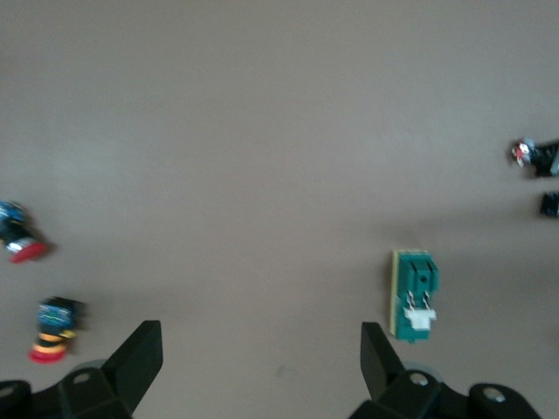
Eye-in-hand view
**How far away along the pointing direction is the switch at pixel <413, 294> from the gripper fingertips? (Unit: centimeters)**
27.5 centimeters

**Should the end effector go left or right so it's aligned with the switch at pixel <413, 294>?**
right

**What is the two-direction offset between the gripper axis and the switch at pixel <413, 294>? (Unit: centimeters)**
right: 18.3 centimeters / down: 6.9 centimeters

